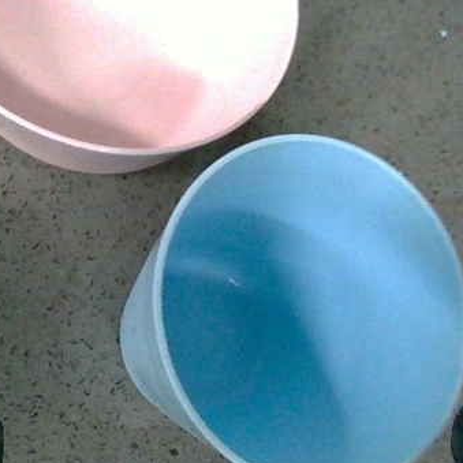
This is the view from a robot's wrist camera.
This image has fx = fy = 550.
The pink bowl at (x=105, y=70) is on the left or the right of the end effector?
left
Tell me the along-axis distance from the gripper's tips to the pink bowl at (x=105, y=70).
0.131 metres
